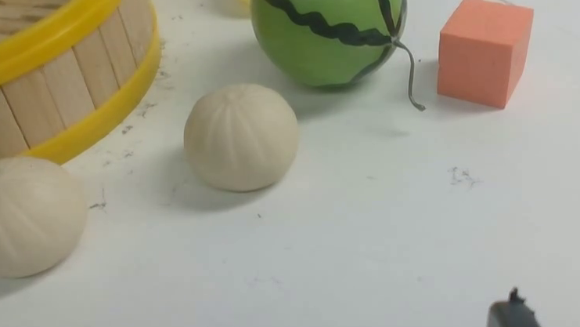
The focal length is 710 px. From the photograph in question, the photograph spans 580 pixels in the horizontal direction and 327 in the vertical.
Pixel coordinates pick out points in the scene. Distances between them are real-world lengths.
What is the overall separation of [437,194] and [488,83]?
68 millimetres

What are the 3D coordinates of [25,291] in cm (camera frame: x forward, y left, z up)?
(28.7, 10.6, -5.1)

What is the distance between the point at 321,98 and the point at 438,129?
6.3 centimetres

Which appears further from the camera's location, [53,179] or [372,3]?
[372,3]

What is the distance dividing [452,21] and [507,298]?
0.457 feet

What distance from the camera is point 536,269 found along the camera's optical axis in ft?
0.872

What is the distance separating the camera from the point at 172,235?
11.84 inches

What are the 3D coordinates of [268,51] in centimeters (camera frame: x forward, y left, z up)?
(34.4, 1.1, 5.4)

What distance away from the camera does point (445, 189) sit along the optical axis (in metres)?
0.304

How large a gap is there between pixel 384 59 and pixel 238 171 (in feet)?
0.315

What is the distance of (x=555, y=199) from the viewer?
0.291 metres

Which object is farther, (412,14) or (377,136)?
(412,14)

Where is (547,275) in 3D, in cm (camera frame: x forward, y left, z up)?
(26.3, -9.7, -4.2)

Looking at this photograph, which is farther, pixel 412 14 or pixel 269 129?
pixel 412 14

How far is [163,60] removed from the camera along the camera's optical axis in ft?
1.329

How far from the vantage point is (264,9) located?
331 millimetres

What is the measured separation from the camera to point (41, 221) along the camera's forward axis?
0.278m

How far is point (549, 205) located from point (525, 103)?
6.9 centimetres

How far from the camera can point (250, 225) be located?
300 mm

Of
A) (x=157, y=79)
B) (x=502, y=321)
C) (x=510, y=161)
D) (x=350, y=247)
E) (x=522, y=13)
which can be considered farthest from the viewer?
(x=157, y=79)

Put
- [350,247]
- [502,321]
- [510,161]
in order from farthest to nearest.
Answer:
[510,161] → [350,247] → [502,321]

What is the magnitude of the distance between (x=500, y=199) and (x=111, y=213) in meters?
0.168

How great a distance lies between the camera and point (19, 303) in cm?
28.3
